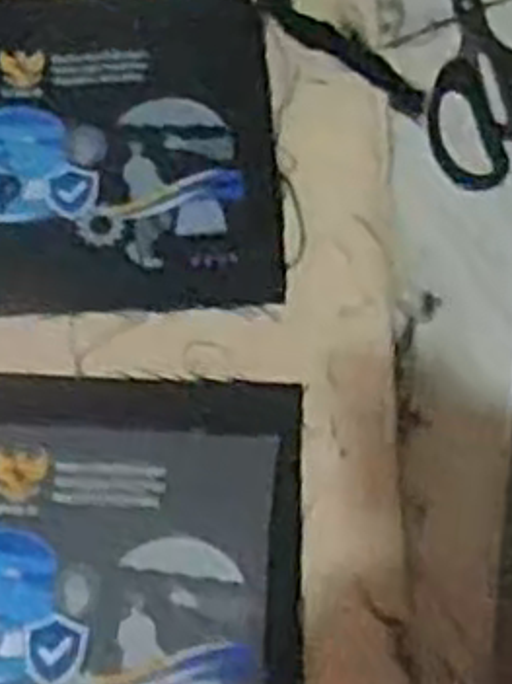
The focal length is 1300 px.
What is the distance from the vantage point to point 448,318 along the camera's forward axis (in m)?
0.58

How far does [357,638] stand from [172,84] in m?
0.26

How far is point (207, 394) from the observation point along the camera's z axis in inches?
21.64

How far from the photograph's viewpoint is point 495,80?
2.058 ft

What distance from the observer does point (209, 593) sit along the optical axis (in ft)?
1.70

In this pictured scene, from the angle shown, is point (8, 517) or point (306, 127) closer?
point (8, 517)

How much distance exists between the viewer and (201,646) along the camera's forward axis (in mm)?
511

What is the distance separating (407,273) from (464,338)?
38 mm

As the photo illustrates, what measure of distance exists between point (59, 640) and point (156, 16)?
0.29 metres

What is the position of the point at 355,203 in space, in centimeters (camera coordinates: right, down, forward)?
(4.4, -6.2, 58.0)

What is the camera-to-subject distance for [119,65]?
0.60m

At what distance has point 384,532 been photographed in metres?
0.53

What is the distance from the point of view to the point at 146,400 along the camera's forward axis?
21.56 inches

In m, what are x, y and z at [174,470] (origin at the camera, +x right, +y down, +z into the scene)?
(-0.033, 0.051, 0.537)

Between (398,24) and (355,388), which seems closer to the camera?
(355,388)

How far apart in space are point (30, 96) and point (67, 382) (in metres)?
0.14

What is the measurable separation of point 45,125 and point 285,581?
22.9cm

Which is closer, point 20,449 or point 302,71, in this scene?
point 20,449

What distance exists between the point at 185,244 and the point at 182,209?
17mm

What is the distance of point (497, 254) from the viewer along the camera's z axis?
0.60m

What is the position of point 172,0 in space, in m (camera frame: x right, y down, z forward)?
(-0.041, -0.166, 0.625)
